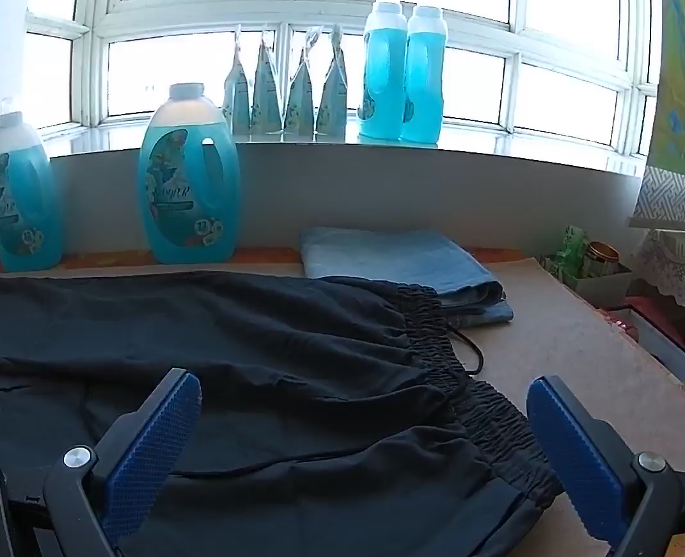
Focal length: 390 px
Input: So is pixel (261,34) further from the camera than 30 cm, would you say?
Output: yes
Input: Which one is more in the foreground, pixel (162,258) or pixel (188,336)?
Output: pixel (188,336)
Input: In three-dimensional space, how far apart are pixel (261,34) and pixel (188,336)? A rough figure will do.
Output: ~59 cm
Input: Which is farther from the spot the photo was taken from, pixel (501,368) or pixel (62,213)?
Output: pixel (62,213)
Input: What's the straight distance from pixel (62,213) over to pixel (162,258)? A rough figure will do.
Output: ~24 cm
Input: depth from camera for pixel (366,145)
A rough figure will do.
Output: ~63 cm
Input: What's the range from the camera to pixel (386,545)? A rough figure will do.
Output: ~21 cm
